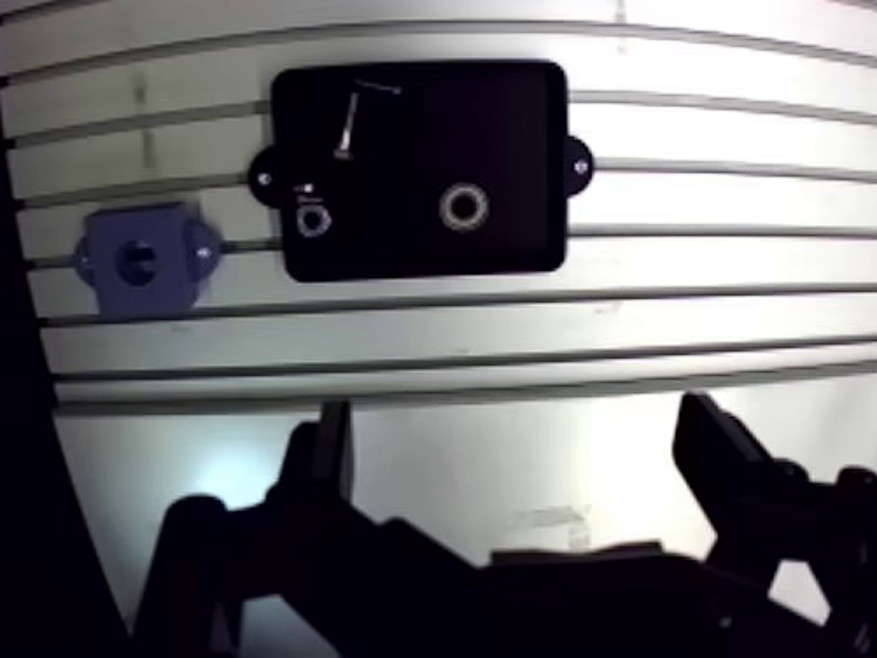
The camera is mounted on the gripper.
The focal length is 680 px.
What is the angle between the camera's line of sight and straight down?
20 degrees.

